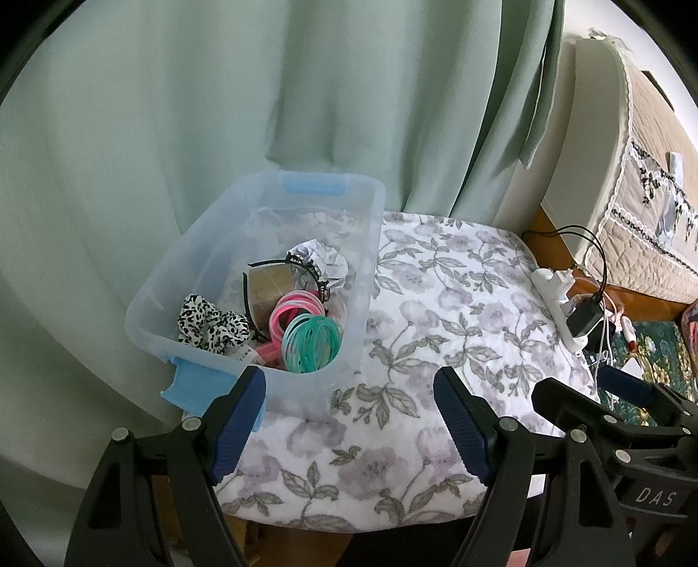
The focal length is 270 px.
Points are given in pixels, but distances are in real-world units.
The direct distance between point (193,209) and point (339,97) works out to 33 cm.
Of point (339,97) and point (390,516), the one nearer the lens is point (390,516).
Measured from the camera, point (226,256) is 34 cm away.
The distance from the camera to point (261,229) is 42 cm.
